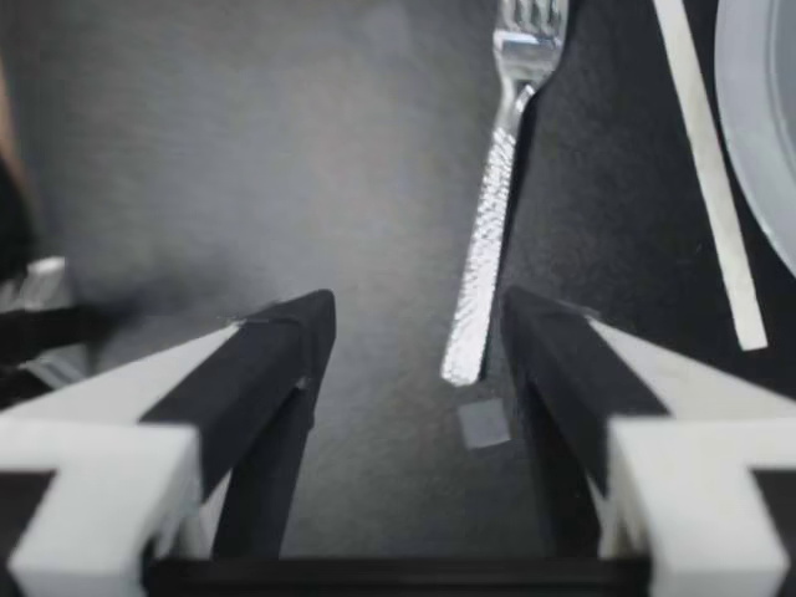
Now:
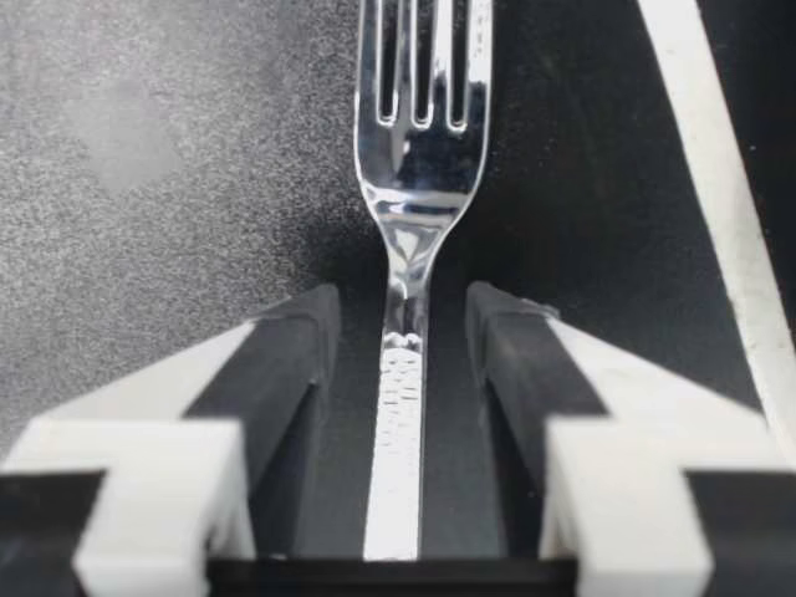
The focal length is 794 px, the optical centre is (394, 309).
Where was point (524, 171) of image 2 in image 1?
[572, 49]
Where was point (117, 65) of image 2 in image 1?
out of view
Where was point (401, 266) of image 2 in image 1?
[502, 94]
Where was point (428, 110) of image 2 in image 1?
[527, 13]
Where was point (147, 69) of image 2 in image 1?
out of view
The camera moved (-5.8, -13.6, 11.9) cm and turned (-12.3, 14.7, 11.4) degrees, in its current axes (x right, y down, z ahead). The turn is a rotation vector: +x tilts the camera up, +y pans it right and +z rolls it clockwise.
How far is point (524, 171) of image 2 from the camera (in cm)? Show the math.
Match in image 1: (572, 49)
Lens distortion: small
Corrected for the turn = (572, 49) rotated by (12.3, -14.7, -11.4) degrees = (296, -164)
Parallax in y = -164 − 171 = -335 px
Pixels from centre = -164 − 309 = -473 px
Depth = (focal length × move down − pixels from centre × move ahead) / parallax = (794 × (-13.6) − (-473) × 11.9) / (-335) = (-10798.4 − (-5628.7)) / (-335) = -5169.7 / (-335) = 15.4 cm
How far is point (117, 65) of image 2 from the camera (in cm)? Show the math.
Match in image 1: out of view, so can't triangulate
Depth ≈ 15.3 cm
